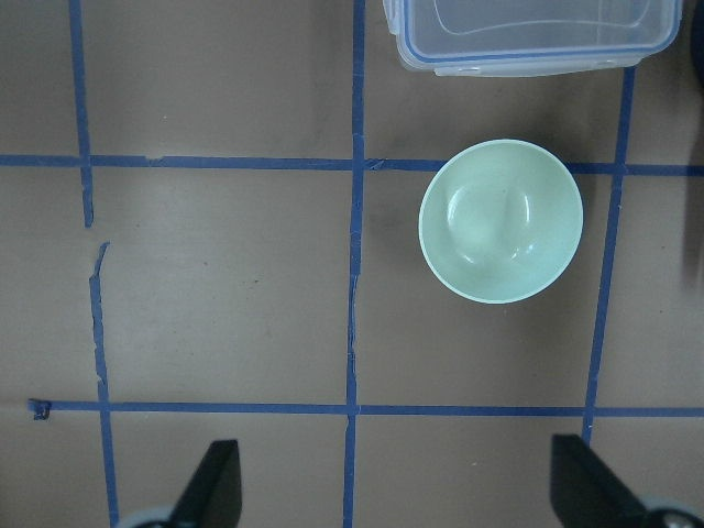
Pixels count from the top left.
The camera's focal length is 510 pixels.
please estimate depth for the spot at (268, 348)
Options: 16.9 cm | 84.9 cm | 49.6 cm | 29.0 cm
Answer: 49.6 cm
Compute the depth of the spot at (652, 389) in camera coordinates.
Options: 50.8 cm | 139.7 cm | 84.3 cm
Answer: 50.8 cm
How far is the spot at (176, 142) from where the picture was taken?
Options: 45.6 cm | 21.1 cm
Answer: 45.6 cm
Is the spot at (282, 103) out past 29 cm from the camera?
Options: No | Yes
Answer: Yes
